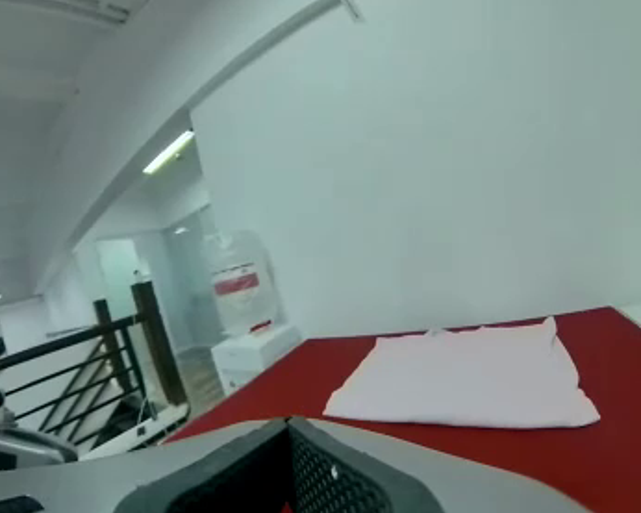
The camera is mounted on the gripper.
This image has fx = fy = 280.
Question: For the garment at x=469, y=376 and the spot at x=226, y=291, whose distance to the camera is larger?
A: the garment at x=469, y=376 B: the spot at x=226, y=291
Answer: B

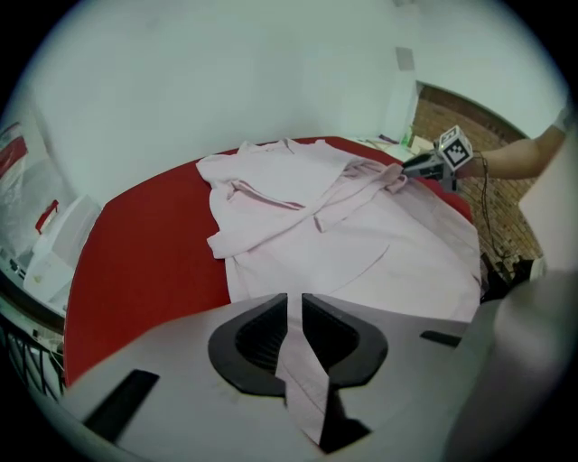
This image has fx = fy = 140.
Question: For the spot at x=398, y=189 and the shirt at x=343, y=235, whose distance to the camera is larger?
A: the shirt at x=343, y=235 B: the spot at x=398, y=189
Answer: B

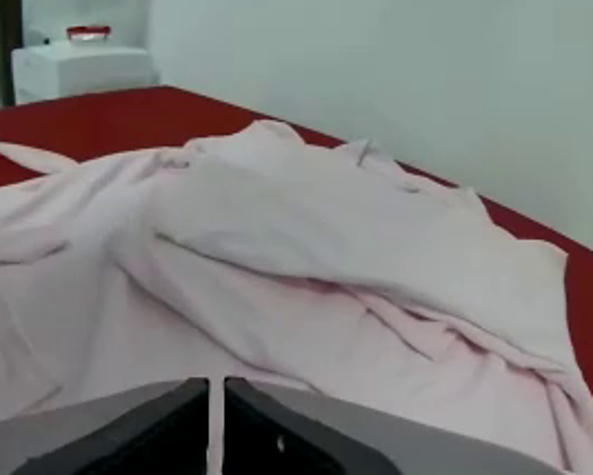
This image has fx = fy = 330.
Question: For the spot at x=49, y=165 and the spot at x=252, y=23, whose distance to the camera is larger?
A: the spot at x=252, y=23 B: the spot at x=49, y=165
Answer: A

